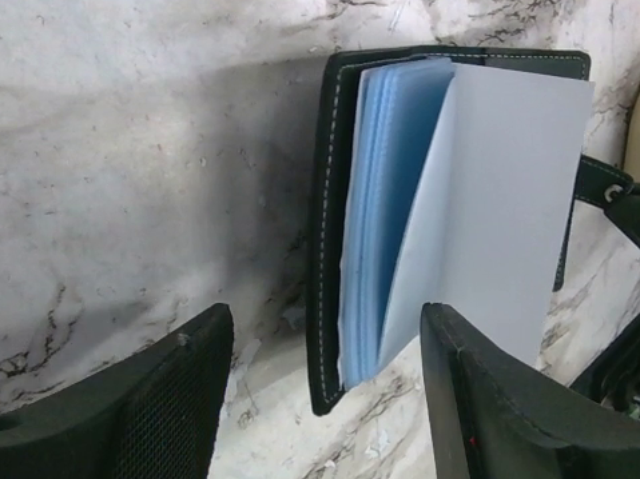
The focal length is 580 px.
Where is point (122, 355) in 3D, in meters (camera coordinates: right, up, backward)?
(-0.052, -0.031, -0.157)

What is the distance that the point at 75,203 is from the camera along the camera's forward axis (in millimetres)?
138

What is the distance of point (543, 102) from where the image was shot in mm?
158

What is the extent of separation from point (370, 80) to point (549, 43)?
0.156m

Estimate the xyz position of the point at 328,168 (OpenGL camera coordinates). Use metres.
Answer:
(0.002, 0.018, -0.145)

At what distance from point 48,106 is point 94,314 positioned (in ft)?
0.170

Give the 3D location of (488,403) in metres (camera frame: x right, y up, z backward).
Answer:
(0.025, -0.024, -0.083)

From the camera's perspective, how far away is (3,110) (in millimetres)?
123

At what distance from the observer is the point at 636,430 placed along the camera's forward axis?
6.6 cm

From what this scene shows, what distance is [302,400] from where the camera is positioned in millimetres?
212

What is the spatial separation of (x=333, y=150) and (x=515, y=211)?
6.1 cm

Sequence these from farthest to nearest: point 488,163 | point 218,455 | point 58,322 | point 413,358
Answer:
point 413,358, point 218,455, point 488,163, point 58,322

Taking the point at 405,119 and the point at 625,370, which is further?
the point at 625,370

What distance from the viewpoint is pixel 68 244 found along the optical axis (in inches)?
5.51

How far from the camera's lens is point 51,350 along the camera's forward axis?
0.144m

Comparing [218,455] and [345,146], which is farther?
[218,455]

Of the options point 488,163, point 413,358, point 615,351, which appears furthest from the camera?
point 615,351

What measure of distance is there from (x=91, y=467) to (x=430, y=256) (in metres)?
0.122

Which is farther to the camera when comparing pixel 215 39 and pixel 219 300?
pixel 219 300

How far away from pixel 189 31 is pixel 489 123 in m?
0.084

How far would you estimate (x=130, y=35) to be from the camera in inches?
5.33

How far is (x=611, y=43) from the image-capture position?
29.8 centimetres

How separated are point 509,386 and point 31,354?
0.112 metres
